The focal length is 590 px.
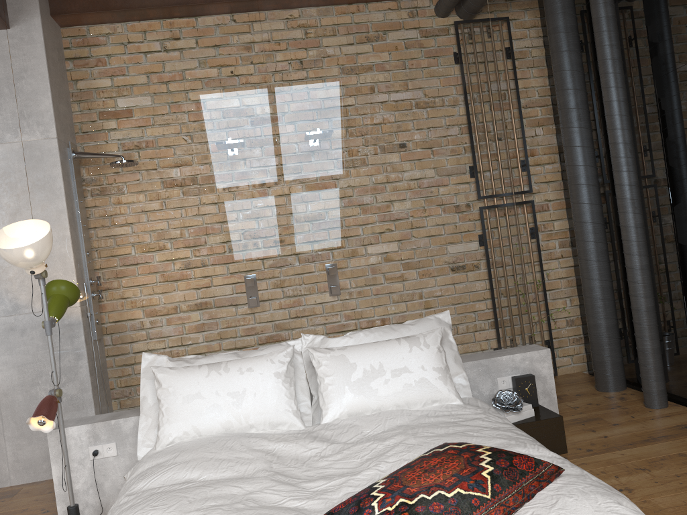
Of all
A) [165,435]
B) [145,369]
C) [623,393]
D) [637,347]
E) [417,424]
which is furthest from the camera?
[623,393]

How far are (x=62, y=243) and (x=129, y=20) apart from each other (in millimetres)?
1330

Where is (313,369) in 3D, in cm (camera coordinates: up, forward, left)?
(-60, 318, 16)

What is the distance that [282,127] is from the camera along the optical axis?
3.51 metres

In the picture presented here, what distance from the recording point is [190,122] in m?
3.45

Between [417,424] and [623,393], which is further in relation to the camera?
[623,393]

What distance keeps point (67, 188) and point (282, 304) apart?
138cm

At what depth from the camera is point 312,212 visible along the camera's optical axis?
11.6 feet

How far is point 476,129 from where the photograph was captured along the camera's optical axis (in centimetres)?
367

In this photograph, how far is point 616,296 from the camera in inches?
170

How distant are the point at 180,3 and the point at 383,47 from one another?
3.99 ft

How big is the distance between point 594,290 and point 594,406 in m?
0.80

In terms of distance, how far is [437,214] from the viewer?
3.63 metres

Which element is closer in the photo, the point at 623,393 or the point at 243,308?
the point at 243,308

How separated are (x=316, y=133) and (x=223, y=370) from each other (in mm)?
1494

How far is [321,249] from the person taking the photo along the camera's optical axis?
353 cm

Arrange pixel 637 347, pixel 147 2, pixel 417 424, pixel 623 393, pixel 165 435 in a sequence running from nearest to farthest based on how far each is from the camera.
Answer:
pixel 417 424 < pixel 165 435 < pixel 147 2 < pixel 637 347 < pixel 623 393

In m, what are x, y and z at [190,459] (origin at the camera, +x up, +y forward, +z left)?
(-0.86, 2.54, 0.66)

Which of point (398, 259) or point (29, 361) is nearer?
point (398, 259)

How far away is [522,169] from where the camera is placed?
4.72 m

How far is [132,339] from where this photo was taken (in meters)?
3.39

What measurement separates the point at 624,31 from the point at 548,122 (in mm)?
1086

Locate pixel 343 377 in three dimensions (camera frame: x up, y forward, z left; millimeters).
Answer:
(-593, 2947, 2)
